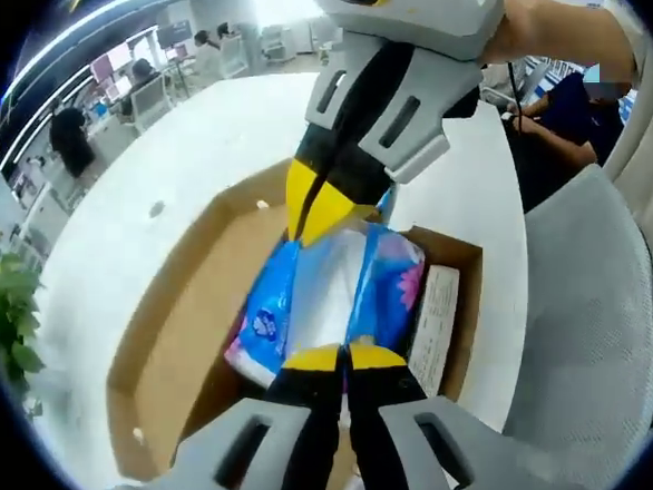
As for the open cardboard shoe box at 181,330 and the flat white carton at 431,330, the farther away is the open cardboard shoe box.
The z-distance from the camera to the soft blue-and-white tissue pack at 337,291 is 139 millimetres.
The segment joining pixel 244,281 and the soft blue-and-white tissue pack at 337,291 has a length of 78 millimetres.
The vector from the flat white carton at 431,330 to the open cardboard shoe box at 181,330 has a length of 224 millimetres.
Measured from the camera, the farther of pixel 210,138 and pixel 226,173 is pixel 210,138.
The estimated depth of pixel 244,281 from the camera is 173 millimetres.
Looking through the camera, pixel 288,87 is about 614 millimetres away.
